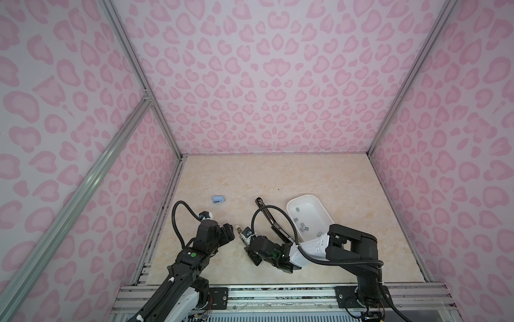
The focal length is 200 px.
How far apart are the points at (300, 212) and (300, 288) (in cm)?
32.4
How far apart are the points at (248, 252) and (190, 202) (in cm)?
43.6
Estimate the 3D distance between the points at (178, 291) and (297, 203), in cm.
59.8
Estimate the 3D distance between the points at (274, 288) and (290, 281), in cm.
6.9
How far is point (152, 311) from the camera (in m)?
0.454
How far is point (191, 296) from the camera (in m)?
0.610
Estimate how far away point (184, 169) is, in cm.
117.4
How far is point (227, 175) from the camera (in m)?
1.138
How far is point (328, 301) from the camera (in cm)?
74.2
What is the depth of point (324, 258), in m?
0.530
